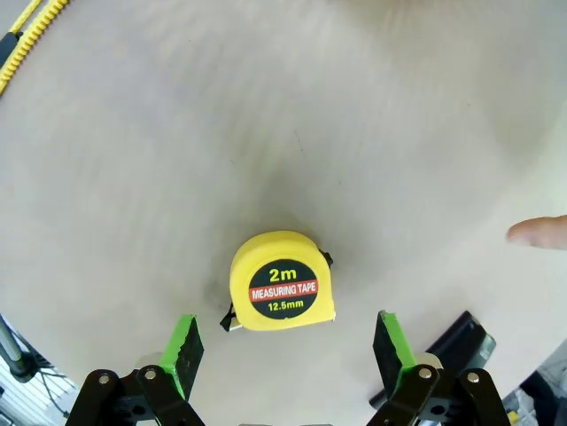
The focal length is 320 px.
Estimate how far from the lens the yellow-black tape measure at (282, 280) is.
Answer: roughly 175 mm
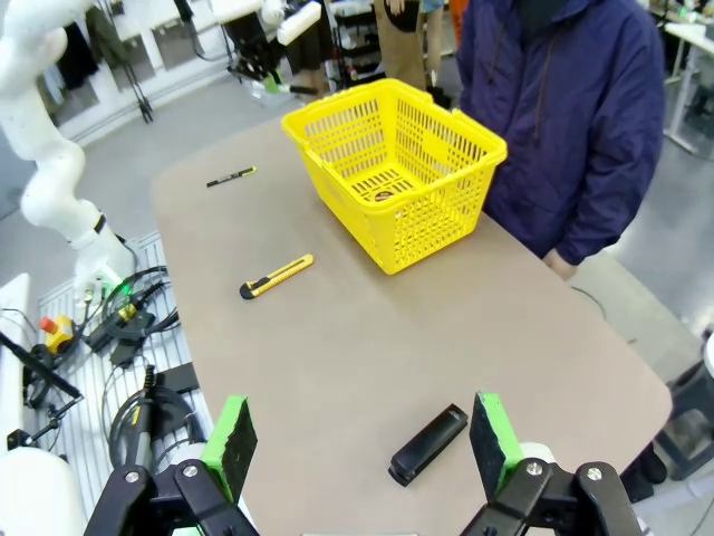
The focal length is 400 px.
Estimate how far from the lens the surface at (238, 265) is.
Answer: roughly 754 mm
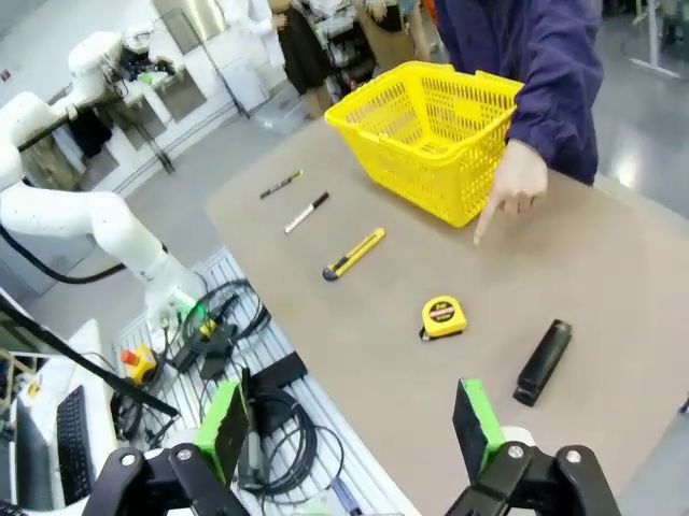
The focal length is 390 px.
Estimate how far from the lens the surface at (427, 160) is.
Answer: roughly 539 mm
